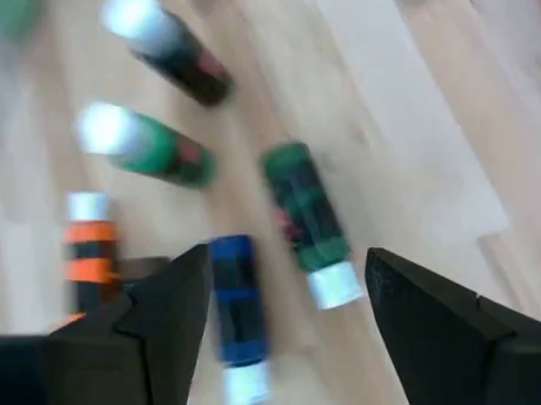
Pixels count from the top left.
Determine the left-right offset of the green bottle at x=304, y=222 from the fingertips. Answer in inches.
Right 0.7 inches
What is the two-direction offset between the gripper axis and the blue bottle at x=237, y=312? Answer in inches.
Left 0.9 inches and down 3.4 inches
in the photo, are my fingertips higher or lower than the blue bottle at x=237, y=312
Higher
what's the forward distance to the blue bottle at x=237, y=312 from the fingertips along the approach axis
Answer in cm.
~9.1 centimeters
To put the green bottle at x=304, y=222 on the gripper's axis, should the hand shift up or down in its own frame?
Down
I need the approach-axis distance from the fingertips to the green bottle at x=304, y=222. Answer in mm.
~104 millimeters
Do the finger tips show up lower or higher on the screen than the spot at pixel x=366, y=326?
Higher
